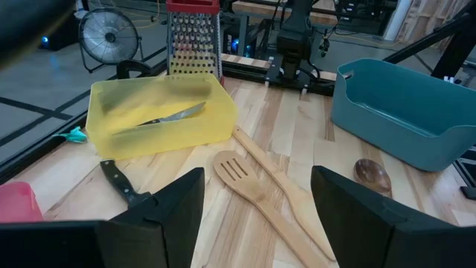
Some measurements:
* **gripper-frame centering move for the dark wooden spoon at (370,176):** right 0.212 m; down 0.147 m
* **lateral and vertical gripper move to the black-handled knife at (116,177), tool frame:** left 0.200 m; down 0.129 m
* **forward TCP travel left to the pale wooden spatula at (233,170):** 0.273 m
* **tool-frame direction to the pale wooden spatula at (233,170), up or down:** down
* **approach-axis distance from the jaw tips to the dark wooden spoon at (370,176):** 0.265 m
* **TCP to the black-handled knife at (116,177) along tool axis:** 0.227 m
